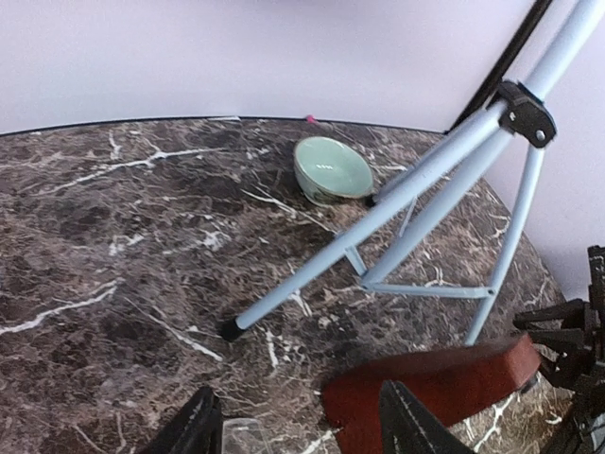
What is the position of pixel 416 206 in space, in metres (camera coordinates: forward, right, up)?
(0.549, 0.216, 0.038)

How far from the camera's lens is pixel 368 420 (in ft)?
0.760

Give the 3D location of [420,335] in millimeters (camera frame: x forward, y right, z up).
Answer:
(383, 162, -138)

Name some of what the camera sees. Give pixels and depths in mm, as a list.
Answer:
- pale-green bowl (333, 168): 476 mm

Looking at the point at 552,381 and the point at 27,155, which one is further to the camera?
the point at 27,155

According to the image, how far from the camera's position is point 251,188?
445 mm

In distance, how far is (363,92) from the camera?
63.1 centimetres

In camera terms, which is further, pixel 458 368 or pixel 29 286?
pixel 29 286

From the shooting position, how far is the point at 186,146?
458mm

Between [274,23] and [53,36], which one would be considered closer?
[53,36]

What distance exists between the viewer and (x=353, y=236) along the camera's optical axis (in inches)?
9.23

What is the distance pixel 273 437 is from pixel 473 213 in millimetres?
569

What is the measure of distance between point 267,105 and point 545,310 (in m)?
0.542

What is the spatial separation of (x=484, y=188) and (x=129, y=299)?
770 millimetres

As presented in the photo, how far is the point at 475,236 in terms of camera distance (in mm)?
557

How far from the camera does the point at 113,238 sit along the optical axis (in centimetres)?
33.1

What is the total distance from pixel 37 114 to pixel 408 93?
0.749 m

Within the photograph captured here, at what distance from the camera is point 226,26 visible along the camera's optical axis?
419mm
